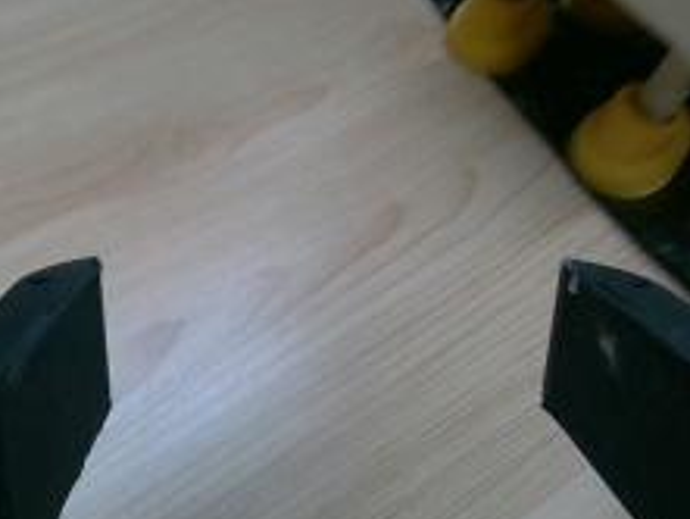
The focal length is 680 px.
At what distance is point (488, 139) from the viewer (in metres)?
0.253

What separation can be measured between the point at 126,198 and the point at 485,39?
147mm

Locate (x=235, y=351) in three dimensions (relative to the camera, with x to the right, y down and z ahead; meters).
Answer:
(-0.031, 0.026, 0.187)

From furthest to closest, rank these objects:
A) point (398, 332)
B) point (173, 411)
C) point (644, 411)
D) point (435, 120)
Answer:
point (435, 120), point (398, 332), point (173, 411), point (644, 411)

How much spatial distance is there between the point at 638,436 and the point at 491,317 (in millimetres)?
123

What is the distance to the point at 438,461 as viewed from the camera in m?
0.182

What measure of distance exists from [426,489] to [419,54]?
0.552 feet

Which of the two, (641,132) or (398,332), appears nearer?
(398,332)

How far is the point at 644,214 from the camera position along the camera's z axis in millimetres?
241

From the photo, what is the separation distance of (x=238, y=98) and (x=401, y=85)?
0.062 metres

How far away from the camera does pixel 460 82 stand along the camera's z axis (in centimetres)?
26.6

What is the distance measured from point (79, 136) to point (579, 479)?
0.183m

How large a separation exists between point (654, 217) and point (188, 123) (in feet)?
0.525

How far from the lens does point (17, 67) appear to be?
0.230m

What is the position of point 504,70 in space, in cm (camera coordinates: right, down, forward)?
(6.0, -7.3, 27.1)

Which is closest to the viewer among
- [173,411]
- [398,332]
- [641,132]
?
[173,411]

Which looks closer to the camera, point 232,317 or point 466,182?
point 232,317

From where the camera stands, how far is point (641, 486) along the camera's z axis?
0.284 ft

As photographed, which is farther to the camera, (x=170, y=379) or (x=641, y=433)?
(x=170, y=379)

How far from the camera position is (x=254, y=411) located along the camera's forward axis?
179 millimetres

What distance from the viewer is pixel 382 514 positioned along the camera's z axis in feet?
0.560

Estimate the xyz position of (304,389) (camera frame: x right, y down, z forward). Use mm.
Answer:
(-12, 35, 185)

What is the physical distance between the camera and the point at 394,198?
0.229 meters
